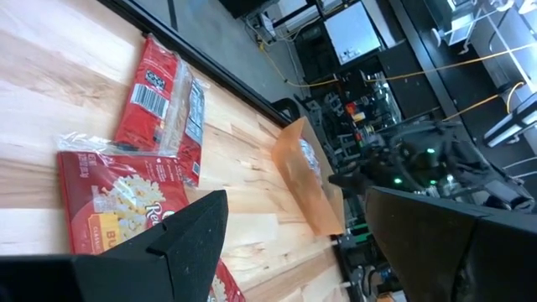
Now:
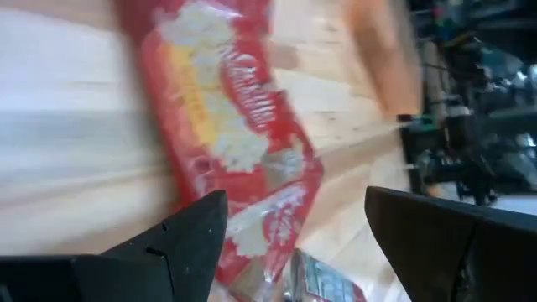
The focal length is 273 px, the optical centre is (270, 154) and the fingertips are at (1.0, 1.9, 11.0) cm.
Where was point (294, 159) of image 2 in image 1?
[214, 298]
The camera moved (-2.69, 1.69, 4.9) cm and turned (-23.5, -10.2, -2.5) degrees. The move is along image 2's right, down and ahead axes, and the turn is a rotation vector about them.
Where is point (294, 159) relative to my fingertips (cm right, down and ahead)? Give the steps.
Match in image 1: (214, 298)
Lens distortion: small
With the camera's turn undone = (214, 298) rotated by (23.5, 10.2, 2.5) degrees = (264, 172)
Disparity in x = 264 - 294 = -30 px
Pixels from centre = 264 - 270 = -6 px
Depth = (focal length * move right - pixels from centre * move ahead) / disparity = (273 * (-2.69) - (-6) * 4.9) / (-30) = (-734.37 - (-29.4)) / (-30) = -704.97 / (-30) = 23.5 cm
Right of the camera = (x - centre x) * depth / focal length = (294 - 270) * 23.5 / 273 = 2.1 cm
Down from the camera = (y - centre y) * depth / focal length = (159 - 154) * 23.5 / 273 = 0.4 cm
Offset = (right, down, depth) - fingertips = (2.1, 0.4, 23.5) - (1.0, 1.9, 11.0) = (1.1, -1.5, 12.5) cm
Between the fingers? no
